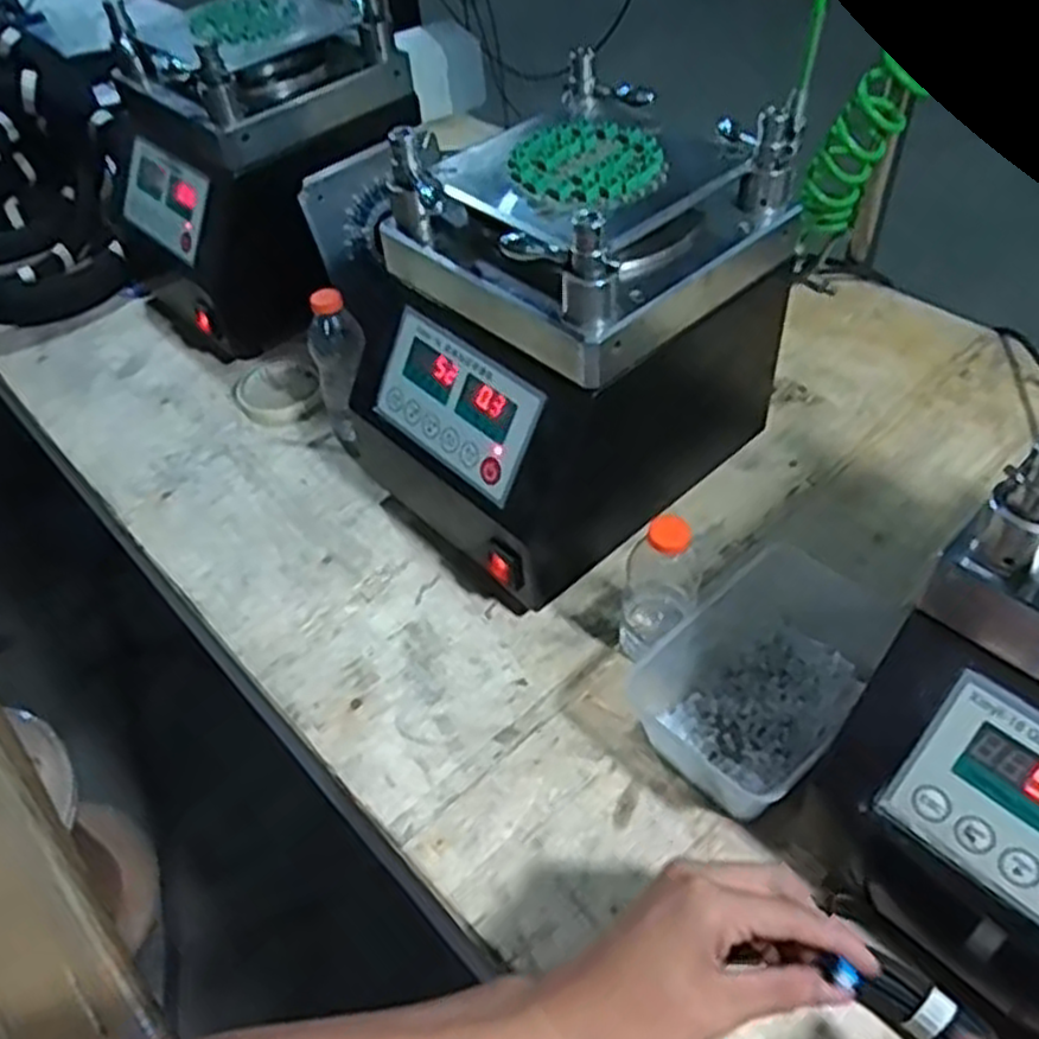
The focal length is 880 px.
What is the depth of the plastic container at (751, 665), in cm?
59.8
